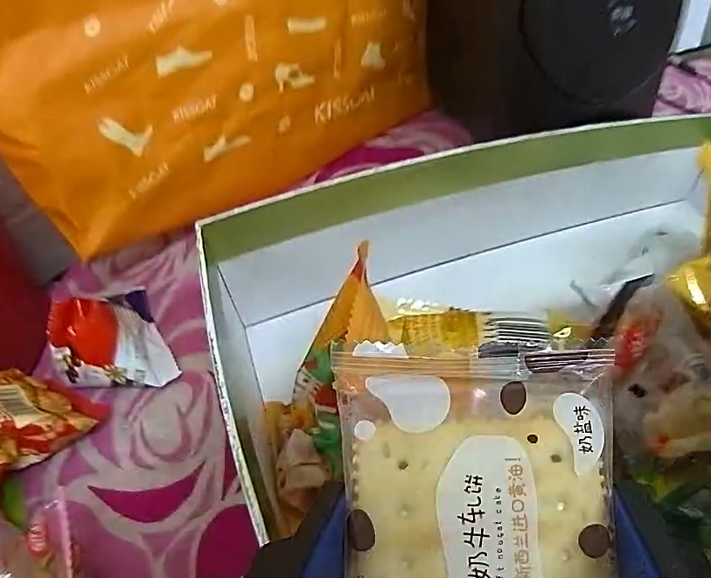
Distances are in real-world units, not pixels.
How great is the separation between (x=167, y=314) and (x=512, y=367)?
7.99 inches

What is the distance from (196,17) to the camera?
0.23 m

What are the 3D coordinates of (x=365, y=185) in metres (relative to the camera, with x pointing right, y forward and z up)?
(0.003, 0.218, 0.042)

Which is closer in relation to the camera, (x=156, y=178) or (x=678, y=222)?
(x=156, y=178)

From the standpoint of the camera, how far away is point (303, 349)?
0.805 ft

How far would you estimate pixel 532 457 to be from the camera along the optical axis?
107 millimetres

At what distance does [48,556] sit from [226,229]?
0.14m

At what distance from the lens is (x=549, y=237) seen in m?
0.27

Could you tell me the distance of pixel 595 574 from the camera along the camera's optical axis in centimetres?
9.2

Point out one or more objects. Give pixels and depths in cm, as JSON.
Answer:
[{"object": "cracker packet", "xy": [479, 507], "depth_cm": 10.3}]

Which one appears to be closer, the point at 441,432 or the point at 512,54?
the point at 441,432

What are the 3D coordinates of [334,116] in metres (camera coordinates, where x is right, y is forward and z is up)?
(-0.016, 0.313, 0.103)

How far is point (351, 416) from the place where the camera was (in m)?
0.12

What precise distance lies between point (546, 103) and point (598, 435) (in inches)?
8.30

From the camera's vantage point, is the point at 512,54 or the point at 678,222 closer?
the point at 512,54

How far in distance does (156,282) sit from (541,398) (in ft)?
0.76

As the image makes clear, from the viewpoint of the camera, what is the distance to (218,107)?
260 mm

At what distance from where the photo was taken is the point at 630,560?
8.3cm
